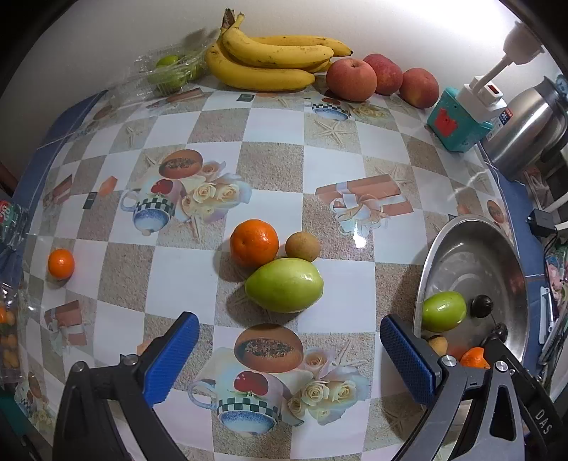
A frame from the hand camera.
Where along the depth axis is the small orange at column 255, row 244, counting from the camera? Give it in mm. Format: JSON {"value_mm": 152}
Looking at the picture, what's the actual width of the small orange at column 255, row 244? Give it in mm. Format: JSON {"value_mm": 36}
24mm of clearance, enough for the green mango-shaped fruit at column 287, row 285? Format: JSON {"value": false}
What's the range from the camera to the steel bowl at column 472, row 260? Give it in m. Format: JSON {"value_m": 0.193}
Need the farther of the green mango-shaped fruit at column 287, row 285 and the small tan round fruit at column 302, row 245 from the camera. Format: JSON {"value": "small tan round fruit"}
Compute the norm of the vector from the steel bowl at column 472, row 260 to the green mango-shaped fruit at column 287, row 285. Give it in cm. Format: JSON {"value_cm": 23.0}
